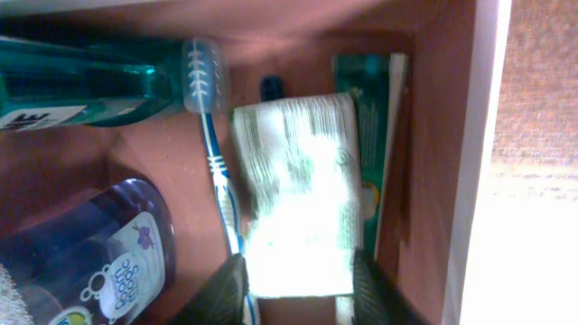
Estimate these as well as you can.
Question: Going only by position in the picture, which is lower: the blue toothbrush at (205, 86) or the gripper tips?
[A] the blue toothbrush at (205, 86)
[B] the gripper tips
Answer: [B]

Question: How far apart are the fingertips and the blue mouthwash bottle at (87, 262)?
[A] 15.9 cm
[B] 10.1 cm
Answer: [B]

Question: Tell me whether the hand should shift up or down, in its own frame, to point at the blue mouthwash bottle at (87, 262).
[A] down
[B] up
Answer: [A]

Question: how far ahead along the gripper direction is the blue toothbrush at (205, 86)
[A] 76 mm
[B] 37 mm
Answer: [A]

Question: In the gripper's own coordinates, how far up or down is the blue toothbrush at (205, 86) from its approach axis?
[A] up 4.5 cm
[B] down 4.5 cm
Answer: [A]

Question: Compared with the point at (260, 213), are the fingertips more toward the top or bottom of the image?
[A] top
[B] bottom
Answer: [B]

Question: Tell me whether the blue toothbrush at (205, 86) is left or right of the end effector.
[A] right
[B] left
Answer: [B]

